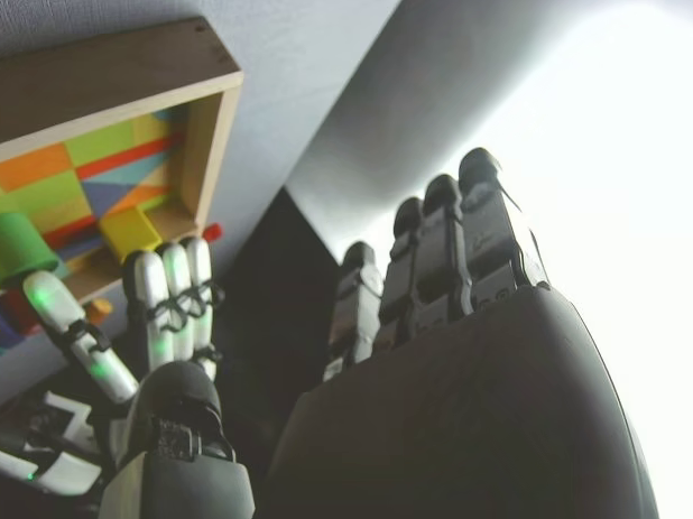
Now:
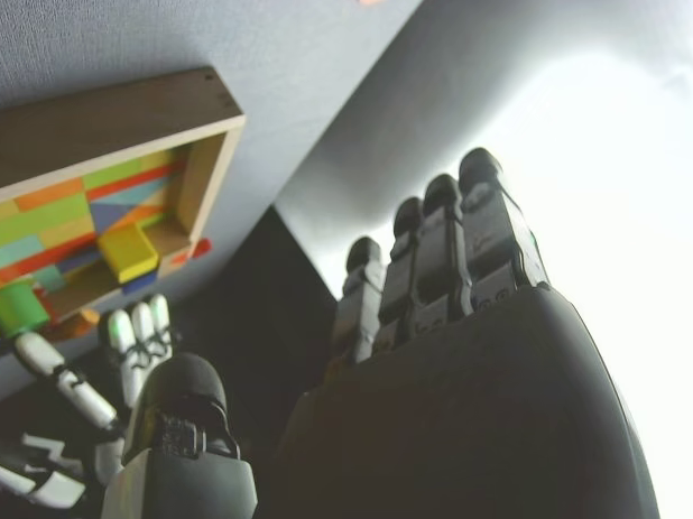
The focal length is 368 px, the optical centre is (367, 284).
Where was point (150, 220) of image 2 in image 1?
[153, 202]
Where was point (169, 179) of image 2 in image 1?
[169, 155]
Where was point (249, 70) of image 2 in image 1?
[247, 22]
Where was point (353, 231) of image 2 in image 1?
[369, 218]
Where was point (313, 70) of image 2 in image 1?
[320, 25]
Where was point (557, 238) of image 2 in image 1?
[591, 212]
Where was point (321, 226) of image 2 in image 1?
[336, 212]
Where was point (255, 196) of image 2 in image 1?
[264, 176]
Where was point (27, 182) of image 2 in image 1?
out of view
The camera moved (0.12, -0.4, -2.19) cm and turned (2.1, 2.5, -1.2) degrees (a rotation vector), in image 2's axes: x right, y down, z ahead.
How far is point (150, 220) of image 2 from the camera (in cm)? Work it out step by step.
Match in image 1: (153, 202)
Lens distortion: small
Corrected for the turn = (153, 202) rotated by (-2.1, -2.5, 1.2) degrees = (134, 209)
Disparity in x = 134 - 150 = -16 px
Pixels from centre = 134 - 367 = -233 px
Depth = (focal length * move right - pixels from centre * move ahead) / disparity = (368 * 0.12 - (-233) * (-2.19)) / (-16) = (44.16 - 510.27) / (-16) = -466.11 / (-16) = 29.1 cm
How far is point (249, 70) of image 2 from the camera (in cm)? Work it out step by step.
Match in image 1: (247, 22)
Lens distortion: small
Corrected for the turn = (247, 22) rotated by (-2.1, -2.5, 1.2) degrees = (238, 36)
Disparity in y = 36 - 70 = -34 px
Pixels from centre = 36 - 284 = -248 px
Depth = (focal length * move down - pixels from centre * move ahead) / disparity = (368 * (-0.4) - (-248) * (-2.19)) / (-34) = (-147.2 - 543.12) / (-34) = -690.32 / (-34) = 20.3 cm
